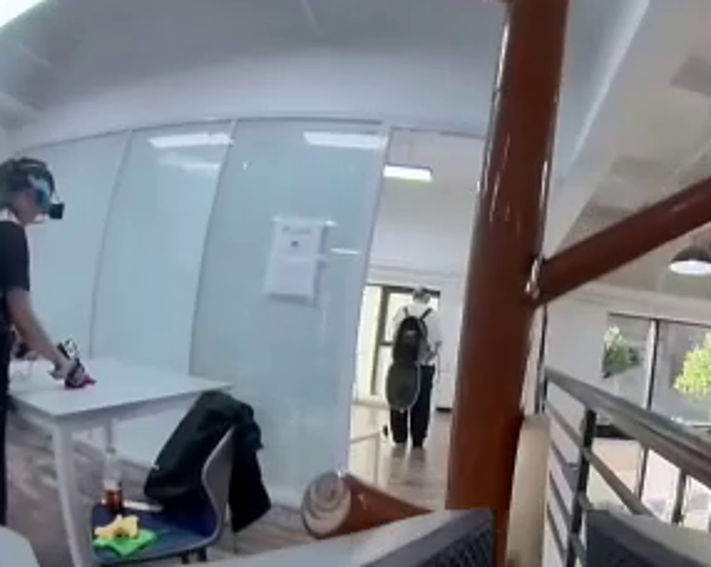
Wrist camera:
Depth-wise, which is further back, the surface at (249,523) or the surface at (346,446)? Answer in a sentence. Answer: Checking the surface at (249,523) against the surface at (346,446), the farther from the camera turns out to be the surface at (346,446).
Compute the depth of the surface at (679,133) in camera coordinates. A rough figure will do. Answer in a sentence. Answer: The surface at (679,133) is at a depth of 2.5 m.
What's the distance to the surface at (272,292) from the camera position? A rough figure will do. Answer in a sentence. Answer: The camera sees the surface at (272,292) at a depth of 2.5 m.
